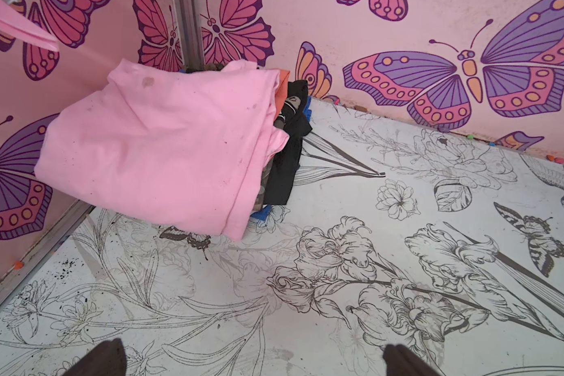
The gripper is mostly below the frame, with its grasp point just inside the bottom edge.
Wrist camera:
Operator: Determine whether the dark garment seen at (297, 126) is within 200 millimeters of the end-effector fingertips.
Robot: no
